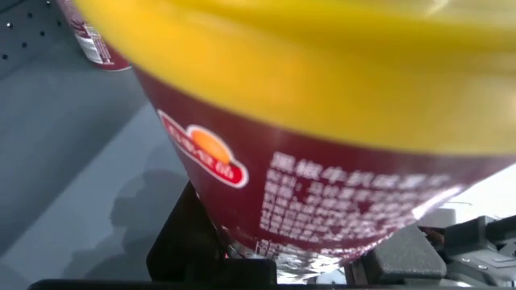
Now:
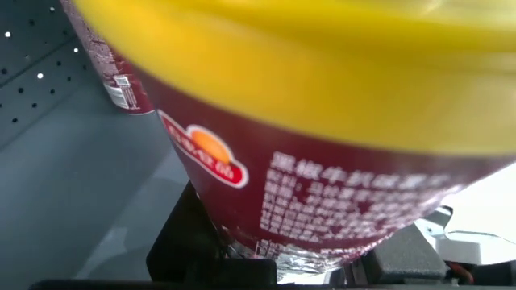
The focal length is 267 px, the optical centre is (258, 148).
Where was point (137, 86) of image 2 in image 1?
hidden
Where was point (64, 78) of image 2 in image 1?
[36, 32]
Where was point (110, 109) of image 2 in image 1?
[83, 63]
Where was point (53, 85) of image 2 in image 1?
[24, 38]
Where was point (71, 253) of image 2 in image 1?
[36, 195]
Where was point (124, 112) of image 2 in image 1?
[98, 67]
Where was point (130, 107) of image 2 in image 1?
[103, 62]
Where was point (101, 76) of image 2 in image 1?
[71, 24]
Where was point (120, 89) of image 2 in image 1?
[92, 40]
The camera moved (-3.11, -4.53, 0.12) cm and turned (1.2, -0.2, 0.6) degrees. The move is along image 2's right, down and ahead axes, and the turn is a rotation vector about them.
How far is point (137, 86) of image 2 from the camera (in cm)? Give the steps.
In image 1: hidden, so can't triangulate
Depth by eye ≈ 29.5 cm
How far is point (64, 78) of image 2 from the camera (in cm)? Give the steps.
In image 1: (36, 32)
Lens distortion: small
Without the rotation = (36, 32) rotated by (-1.2, 0.2, -0.6) degrees = (38, 41)
Shift in y = 41 - 78 = -37 px
Pixels from centre = 41 - 148 = -107 px
Depth = (focal length · move down - pixels from centre · move ahead) / shift = (267 · (-4.53) - (-107) · 0.12) / (-37) = (-1209.51 - (-12.84)) / (-37) = -1196.67 / (-37) = 32.3 cm
